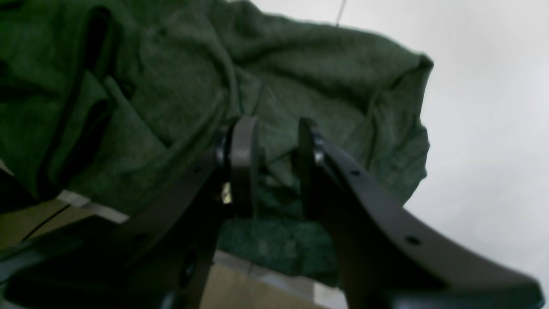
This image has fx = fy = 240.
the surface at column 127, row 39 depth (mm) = 189
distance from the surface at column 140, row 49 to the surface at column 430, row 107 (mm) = 230
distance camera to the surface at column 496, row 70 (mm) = 174
